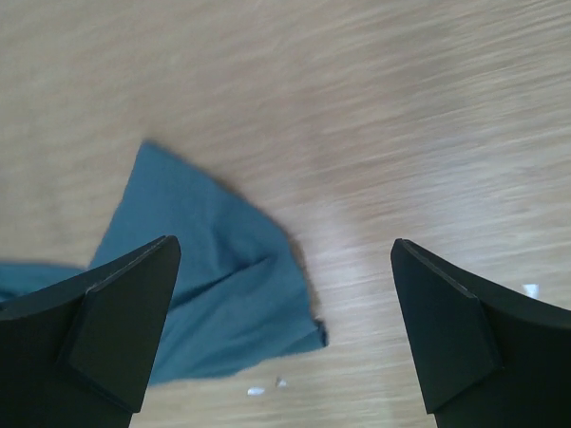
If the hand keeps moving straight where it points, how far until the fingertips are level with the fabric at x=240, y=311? About 6.6 centimetres
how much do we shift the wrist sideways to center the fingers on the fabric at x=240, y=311 4.5 centimetres to the left
